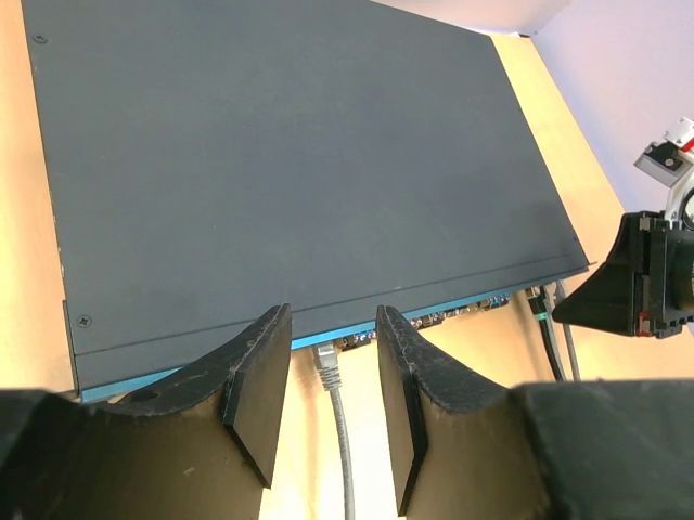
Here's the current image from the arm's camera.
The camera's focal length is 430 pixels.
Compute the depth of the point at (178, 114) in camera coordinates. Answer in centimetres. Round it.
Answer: 25
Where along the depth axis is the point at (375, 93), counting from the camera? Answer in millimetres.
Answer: 344
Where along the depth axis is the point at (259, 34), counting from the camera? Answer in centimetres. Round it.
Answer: 30
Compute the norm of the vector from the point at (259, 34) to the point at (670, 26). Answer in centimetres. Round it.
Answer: 55
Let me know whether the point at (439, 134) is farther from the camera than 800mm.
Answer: nope
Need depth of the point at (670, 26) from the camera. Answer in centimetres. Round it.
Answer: 54
